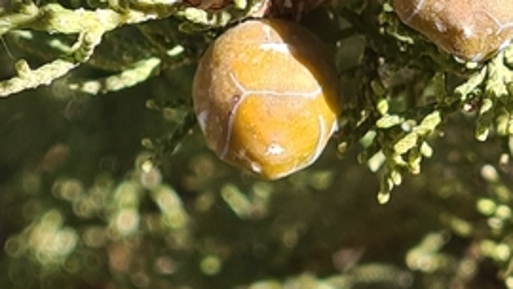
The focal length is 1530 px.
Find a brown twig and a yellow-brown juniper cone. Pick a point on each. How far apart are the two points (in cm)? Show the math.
Brown twig: pixel (215, 2), depth ≈ 10.5 cm
Yellow-brown juniper cone: pixel (266, 97), depth ≈ 10.1 cm
Difference in the image plane ≈ 0.7 cm
Depth difference = 10.5 − 10.1 = 0.4 cm
Straight-line distance = √(difference in the image plane² + depth difference²) = √(0.7² + 0.4²) = 0.8 cm
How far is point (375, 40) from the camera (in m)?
0.113
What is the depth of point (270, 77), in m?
0.101
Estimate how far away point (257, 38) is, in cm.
10.2
